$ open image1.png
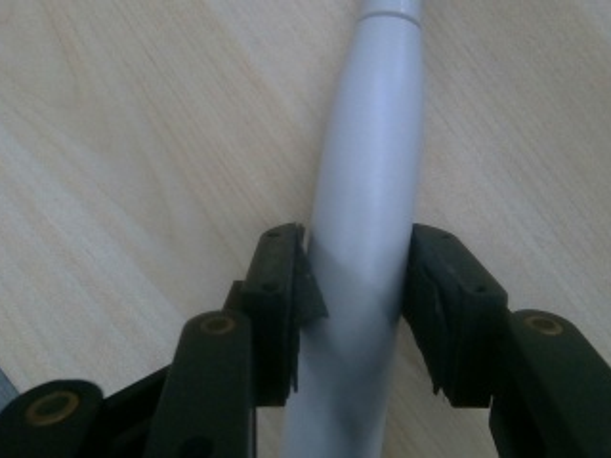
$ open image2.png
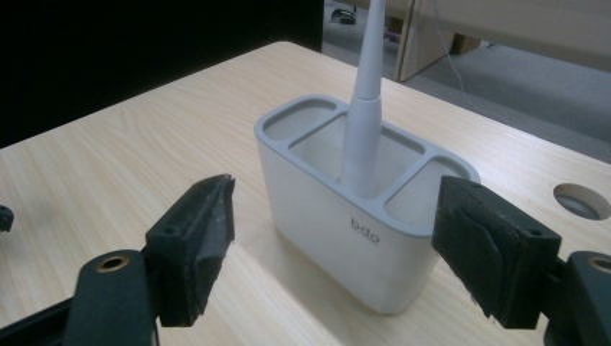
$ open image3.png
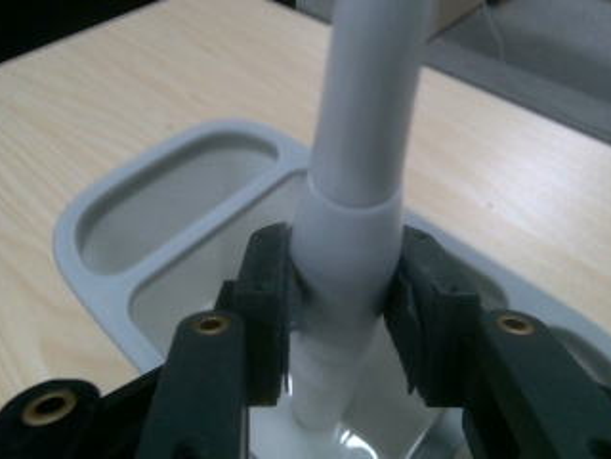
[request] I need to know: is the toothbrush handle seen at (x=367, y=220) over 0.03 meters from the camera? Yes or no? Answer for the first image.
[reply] Yes.
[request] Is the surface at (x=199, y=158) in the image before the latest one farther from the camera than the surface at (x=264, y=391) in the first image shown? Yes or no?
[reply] Yes.
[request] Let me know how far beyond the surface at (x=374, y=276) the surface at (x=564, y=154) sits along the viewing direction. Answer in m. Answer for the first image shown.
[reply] 0.033 meters.
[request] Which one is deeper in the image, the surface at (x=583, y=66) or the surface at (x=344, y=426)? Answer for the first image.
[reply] The surface at (x=583, y=66).
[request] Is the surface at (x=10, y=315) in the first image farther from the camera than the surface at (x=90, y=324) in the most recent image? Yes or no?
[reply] No.
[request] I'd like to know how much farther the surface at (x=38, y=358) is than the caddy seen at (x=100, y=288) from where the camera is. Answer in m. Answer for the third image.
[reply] 0.104 meters.
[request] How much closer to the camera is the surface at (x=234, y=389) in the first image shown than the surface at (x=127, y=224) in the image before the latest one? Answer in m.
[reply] 0.254 meters.
